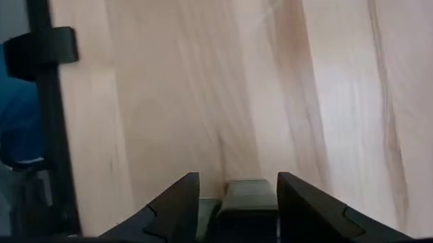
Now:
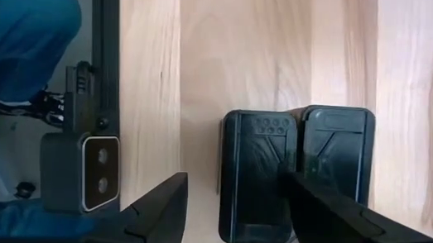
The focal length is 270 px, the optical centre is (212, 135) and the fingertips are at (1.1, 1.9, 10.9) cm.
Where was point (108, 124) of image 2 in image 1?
[68, 220]
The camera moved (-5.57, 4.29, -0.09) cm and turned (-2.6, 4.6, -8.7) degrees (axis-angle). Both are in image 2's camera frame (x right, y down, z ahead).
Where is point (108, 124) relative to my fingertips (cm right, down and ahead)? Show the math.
Same point in image 1: (68, 220)
Lens distortion: small
With the camera's turn undone = (68, 220) rotated by (2.6, -4.6, 8.7) degrees = (30, 185)
Parallax in x = 30 − 108 = -78 px
Pixels from centre = 30 − 212 = -182 px
Depth = (focal length × move right − pixels from centre × move ahead) / parallax = (270 × (-5.57) − (-182) × (-0.09)) / (-78) = (-1503.9 − 16.38) / (-78) = -1520.28 / (-78) = 19.5 cm
Right of the camera = (x − centre x) × depth / focal length = (108 − 212) × 19.5 / 270 = -7.5 cm
Down from the camera = (y − centre y) × depth / focal length = (124 − 135) × 19.5 / 270 = -0.8 cm
From the fingertips = (right, down, depth) − fingertips = (-7.5, -0.8, 19.5) − (1.1, 1.9, 10.9) = (-8.6, -2.7, 8.6) cm
Between the fingers? no
